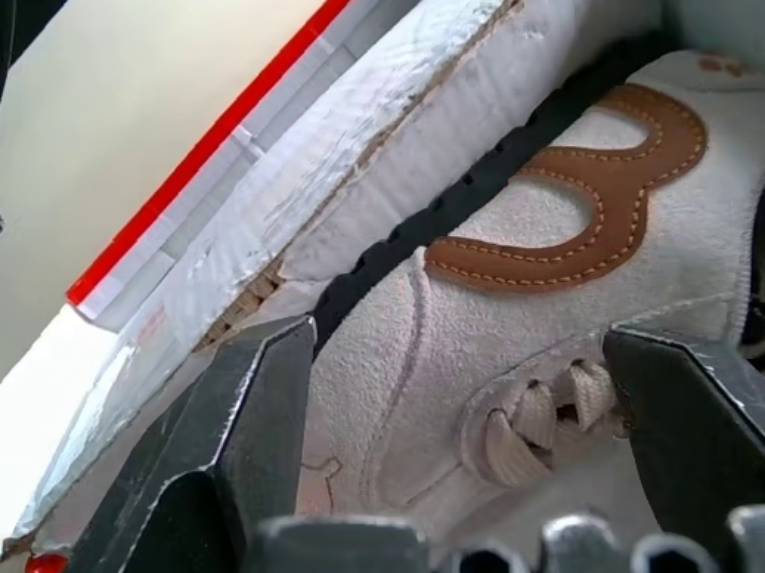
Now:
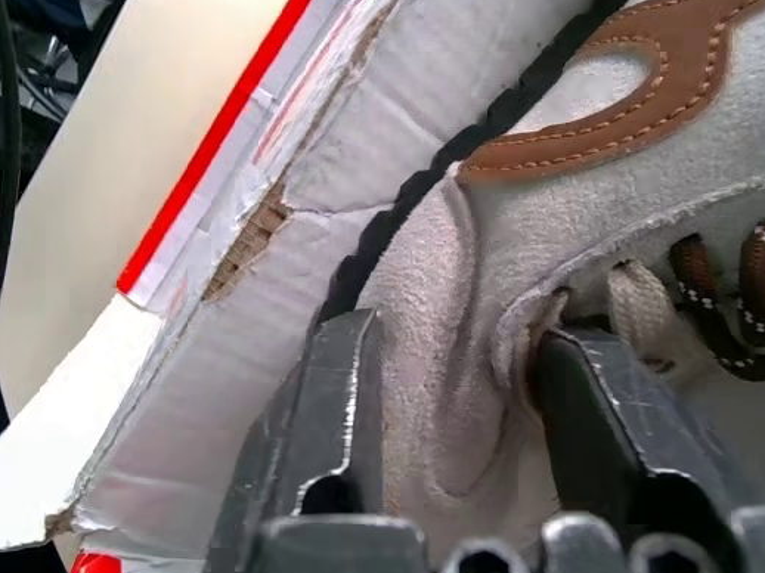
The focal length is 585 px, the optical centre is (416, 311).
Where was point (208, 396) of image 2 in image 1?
hidden
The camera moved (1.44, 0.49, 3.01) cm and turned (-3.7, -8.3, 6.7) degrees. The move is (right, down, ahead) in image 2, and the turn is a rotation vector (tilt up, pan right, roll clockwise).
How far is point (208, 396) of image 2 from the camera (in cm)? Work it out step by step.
Same point in image 1: hidden, so can't triangulate
Estimated depth: about 10.7 cm
